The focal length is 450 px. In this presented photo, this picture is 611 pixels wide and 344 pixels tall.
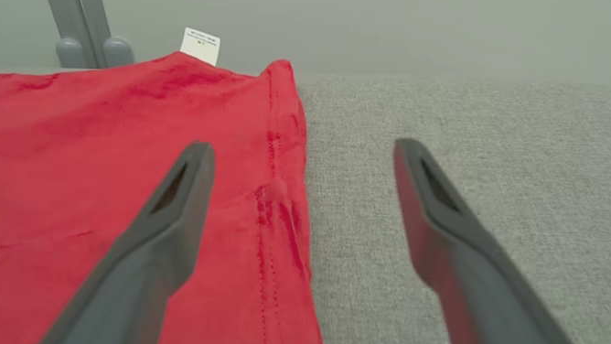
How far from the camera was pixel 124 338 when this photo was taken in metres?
0.066

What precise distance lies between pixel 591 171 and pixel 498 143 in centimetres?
4.9

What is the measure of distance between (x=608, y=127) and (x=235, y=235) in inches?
9.85

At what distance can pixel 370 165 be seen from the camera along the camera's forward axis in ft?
0.804

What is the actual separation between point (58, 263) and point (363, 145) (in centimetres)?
16.1

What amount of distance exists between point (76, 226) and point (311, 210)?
0.107 meters

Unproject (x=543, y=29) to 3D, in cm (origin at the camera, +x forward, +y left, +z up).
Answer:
(62.9, -33.8, 20.1)

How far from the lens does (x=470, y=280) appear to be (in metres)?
0.074

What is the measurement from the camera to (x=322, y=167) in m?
0.240

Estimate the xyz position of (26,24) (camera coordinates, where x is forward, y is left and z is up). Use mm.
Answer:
(599, 394, 207)

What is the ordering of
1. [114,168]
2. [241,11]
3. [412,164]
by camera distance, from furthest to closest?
[241,11] → [114,168] → [412,164]

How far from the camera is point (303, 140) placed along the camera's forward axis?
251mm

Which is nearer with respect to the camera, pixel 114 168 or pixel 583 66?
pixel 114 168

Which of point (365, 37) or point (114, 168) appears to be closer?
point (114, 168)

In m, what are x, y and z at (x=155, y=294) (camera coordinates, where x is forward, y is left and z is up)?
(0.075, 0.024, -0.020)

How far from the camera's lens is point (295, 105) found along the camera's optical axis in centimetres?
26.8

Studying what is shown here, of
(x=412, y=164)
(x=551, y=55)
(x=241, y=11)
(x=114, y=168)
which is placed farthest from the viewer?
(x=551, y=55)

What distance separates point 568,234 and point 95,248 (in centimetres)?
21.3

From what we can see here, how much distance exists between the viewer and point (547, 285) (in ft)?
0.643

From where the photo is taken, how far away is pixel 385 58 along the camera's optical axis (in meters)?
0.654

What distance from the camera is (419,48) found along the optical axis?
64.5cm

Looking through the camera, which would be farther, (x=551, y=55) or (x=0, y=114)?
(x=551, y=55)

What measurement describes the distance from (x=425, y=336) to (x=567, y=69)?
25.41 inches
